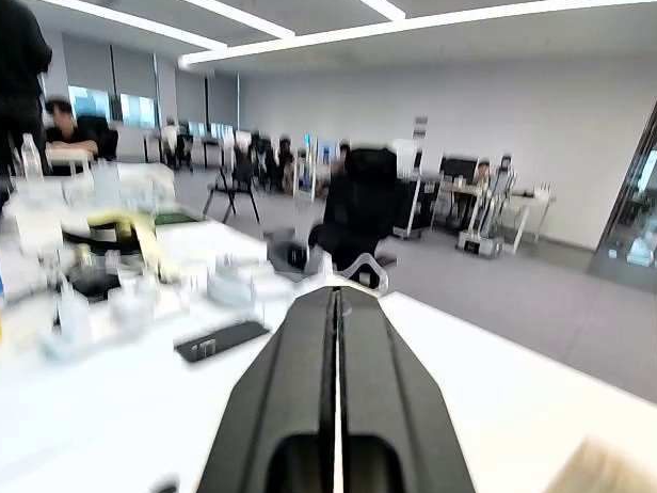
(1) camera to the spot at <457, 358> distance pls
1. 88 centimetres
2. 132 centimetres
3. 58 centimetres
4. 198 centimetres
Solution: 3. 58 centimetres
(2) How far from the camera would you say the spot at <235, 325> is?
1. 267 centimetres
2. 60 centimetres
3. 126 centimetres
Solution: 2. 60 centimetres
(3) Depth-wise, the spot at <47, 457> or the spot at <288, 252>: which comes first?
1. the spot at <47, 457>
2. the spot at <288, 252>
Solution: 1. the spot at <47, 457>
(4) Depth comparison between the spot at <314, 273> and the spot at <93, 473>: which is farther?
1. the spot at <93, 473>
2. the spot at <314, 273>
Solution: 2. the spot at <314, 273>
